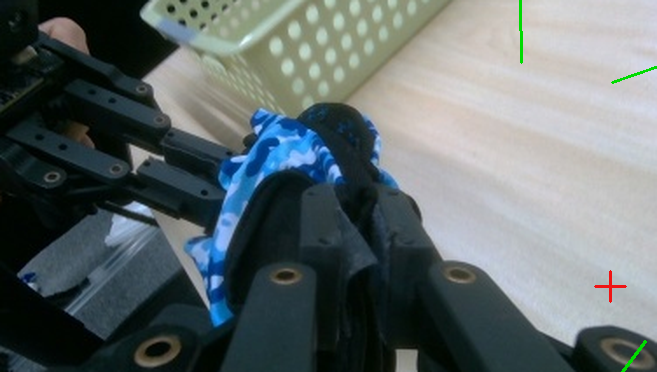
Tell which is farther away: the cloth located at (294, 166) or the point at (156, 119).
My answer is the point at (156, 119).
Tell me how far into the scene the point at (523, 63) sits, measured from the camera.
About 0.231 m.
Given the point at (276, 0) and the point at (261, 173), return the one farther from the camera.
The more distant is the point at (276, 0).
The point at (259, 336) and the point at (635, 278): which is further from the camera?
The point at (635, 278) sits farther back.
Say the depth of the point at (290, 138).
0.145 m.
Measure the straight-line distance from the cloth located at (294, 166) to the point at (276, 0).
I'd say 0.347 m.
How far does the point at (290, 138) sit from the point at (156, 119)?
Roughly 0.073 m in a straight line.
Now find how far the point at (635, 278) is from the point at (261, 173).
They're about 0.146 m apart.
